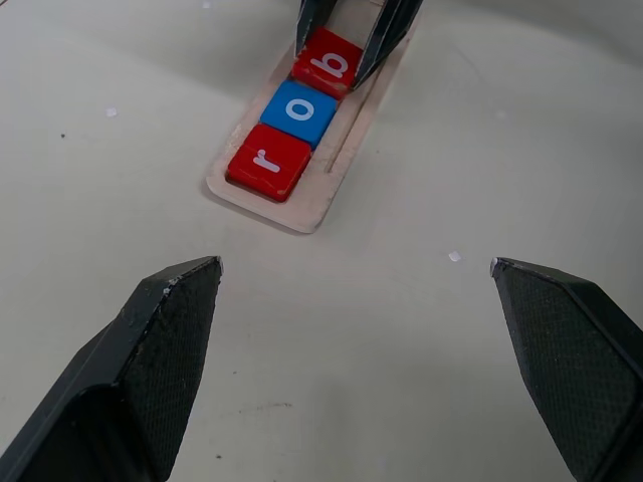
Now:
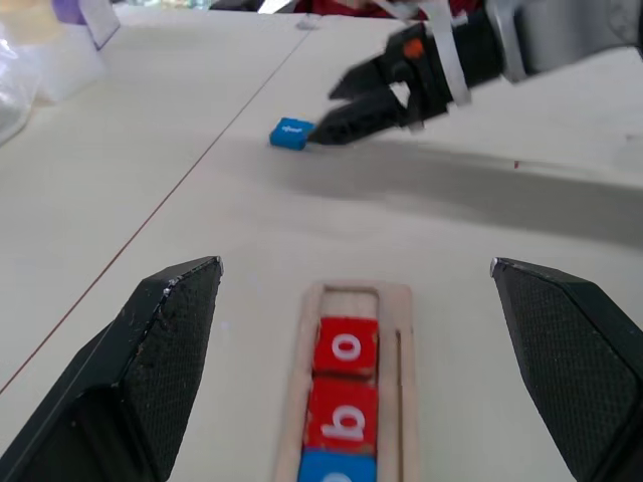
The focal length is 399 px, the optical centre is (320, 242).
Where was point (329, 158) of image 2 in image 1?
out of view
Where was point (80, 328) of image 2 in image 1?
out of view
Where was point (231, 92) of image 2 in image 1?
out of view
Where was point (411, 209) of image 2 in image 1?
out of view
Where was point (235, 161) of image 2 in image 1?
out of view
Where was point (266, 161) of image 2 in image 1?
out of view
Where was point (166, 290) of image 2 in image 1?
on the gripper
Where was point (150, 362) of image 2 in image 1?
on the gripper
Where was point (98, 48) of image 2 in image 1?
out of view
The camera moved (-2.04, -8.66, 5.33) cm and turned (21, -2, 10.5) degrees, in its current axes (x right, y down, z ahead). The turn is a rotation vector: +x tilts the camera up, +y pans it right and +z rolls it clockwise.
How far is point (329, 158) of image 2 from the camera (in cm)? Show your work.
Match in image 1: out of view, so can't triangulate
Depth ≈ 32.3 cm
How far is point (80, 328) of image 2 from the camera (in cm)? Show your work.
Match in image 1: out of view, so can't triangulate
Depth ≈ 22.3 cm
